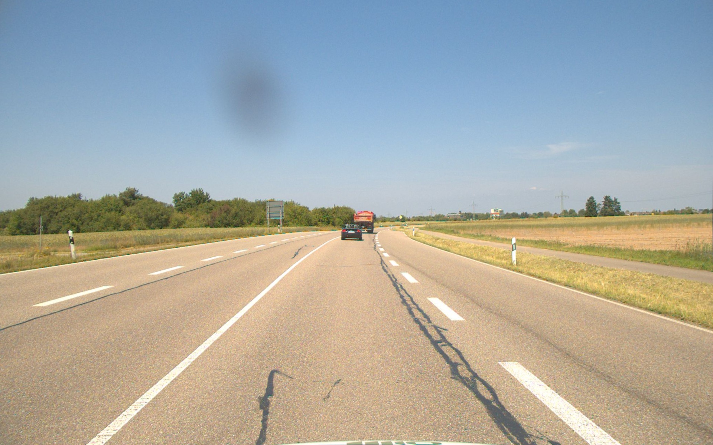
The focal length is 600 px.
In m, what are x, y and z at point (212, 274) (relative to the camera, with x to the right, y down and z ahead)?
(-4.28, 1.52, 17.12)

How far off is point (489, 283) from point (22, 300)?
10519 millimetres

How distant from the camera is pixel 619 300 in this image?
12548 mm

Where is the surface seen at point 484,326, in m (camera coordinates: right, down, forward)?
(1.83, 1.54, 8.97)

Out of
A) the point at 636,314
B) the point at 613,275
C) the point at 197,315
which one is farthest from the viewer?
the point at 613,275

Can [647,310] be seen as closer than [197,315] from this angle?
No

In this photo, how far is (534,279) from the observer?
55.1 feet

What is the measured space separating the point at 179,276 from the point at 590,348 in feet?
38.5

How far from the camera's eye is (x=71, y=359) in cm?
664

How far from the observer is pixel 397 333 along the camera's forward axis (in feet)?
27.4

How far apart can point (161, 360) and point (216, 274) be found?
1072 cm

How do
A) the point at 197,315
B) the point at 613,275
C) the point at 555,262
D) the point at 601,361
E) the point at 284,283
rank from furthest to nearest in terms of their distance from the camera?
the point at 555,262, the point at 613,275, the point at 284,283, the point at 197,315, the point at 601,361

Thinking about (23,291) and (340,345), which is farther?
(23,291)

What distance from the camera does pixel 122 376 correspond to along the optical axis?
19.4 ft

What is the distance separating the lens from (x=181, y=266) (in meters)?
19.8

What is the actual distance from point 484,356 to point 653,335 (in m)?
3.09

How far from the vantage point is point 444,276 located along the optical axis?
17.5 m

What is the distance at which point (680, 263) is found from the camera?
867 inches

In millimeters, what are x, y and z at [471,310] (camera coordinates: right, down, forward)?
(1938, 1558, 10695)

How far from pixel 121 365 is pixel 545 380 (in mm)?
4354

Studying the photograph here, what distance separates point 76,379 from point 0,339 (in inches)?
99.8

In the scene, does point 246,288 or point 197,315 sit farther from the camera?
point 246,288

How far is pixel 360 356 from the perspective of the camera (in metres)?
6.85
